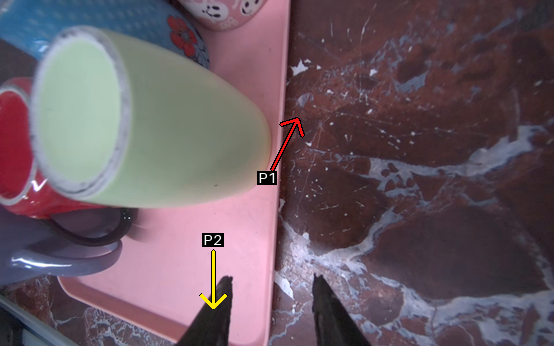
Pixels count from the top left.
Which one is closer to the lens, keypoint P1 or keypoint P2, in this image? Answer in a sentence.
Keypoint P2 is in front.
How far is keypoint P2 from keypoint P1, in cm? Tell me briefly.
Approximately 12.4 cm.
